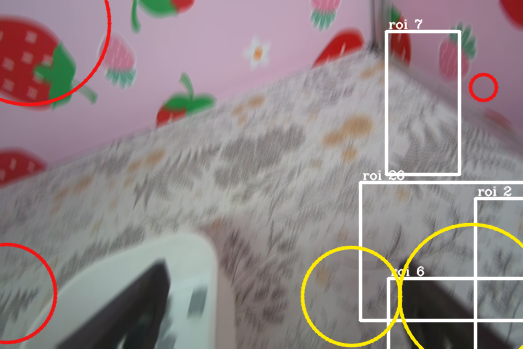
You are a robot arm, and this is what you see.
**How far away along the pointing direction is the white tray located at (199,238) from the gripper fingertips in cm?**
8.7

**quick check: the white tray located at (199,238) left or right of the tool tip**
left

